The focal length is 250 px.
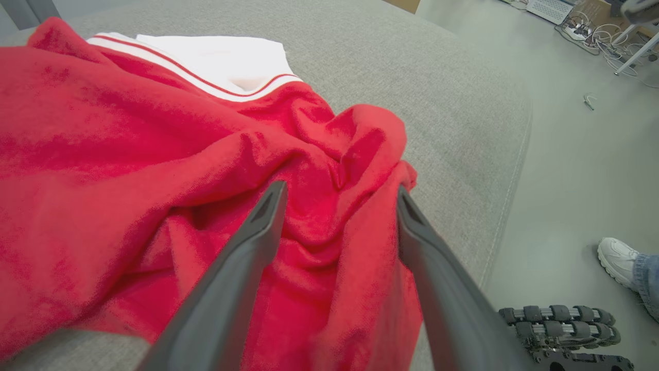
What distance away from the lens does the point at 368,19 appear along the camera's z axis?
1.048 feet

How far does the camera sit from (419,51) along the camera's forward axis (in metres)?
0.29

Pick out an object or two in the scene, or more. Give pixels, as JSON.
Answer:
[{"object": "red garment", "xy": [128, 154]}]

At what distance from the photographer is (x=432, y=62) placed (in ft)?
0.90
